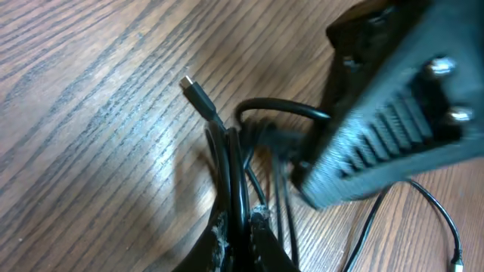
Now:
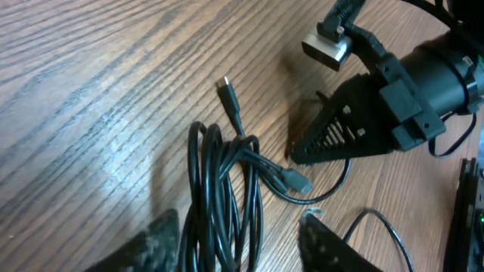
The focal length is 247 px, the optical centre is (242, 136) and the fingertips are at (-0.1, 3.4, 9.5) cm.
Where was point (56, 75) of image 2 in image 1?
[47, 70]
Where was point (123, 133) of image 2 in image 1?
[124, 126]
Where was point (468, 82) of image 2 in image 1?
out of view
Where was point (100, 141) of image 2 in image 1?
[100, 137]
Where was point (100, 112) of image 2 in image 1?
[97, 106]
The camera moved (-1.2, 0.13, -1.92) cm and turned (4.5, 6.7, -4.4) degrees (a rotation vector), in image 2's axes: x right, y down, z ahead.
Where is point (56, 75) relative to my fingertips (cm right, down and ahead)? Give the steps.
Match in image 1: (47, 70)
Lens distortion: small
With the camera's turn undone = (47, 70) rotated by (-4.5, -6.7, 4.4) degrees = (6, 68)
Shift in x = 6 - 56 = -50 px
Pixels from centre = 6 - 242 = -236 px
Depth = (focal length · move right - pixels from centre · move ahead) / shift = (247 · (-1.2) - (-236) · (-1.92)) / (-50) = (-296.4 - 453.12) / (-50) = -749.52 / (-50) = 15.0 cm
Right of the camera ≈ -11.5 cm
Down from the camera ≈ -3.8 cm
From the fingertips = (right, down, depth) - fingertips = (-11.5, -3.8, 15.0) - (-0.1, 3.4, 9.5) = (-11.4, -7.2, 5.5) cm
Between the fingers? no
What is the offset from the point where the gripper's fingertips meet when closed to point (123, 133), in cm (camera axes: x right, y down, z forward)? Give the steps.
Match in image 1: (124, 126)
Lens distortion: small
With the camera's turn undone = (124, 126) rotated by (-4.5, -6.7, 4.4) degrees = (87, 135)
Shift in x = 87 - 123 = -36 px
Pixels from centre = 87 - 242 = -155 px
Depth = (focal length · move right - pixels from centre · move ahead) / shift = (247 · (-1.2) - (-155) · (-1.92)) / (-36) = (-296.4 - 297.6) / (-36) = -594 / (-36) = 16.5 cm
Right of the camera = (x - centre x) · depth / focal length = (123 - 242) · 16.5 / 247 = -7.9 cm
Down from the camera = (y - centre y) · depth / focal length = (133 - 136) · 16.5 / 247 = -0.2 cm
From the fingertips = (right, down, depth) - fingertips = (-7.9, -0.2, 16.5) - (-0.1, 3.4, 9.5) = (-7.8, -3.6, 7.0) cm
Between the fingers? no
